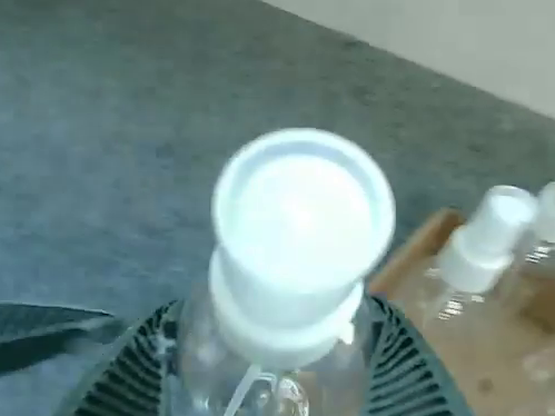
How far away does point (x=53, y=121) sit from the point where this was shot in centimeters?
38.9 cm
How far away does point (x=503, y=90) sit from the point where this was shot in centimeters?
41.4 cm
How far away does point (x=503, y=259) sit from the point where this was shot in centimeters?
18.5 cm
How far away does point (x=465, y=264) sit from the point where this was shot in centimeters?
18.4 cm
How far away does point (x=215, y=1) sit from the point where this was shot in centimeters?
47.9 cm
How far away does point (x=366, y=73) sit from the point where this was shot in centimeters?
42.4 cm
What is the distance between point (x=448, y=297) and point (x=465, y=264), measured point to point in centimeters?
2.7 cm
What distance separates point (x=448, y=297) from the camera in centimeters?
20.6 cm
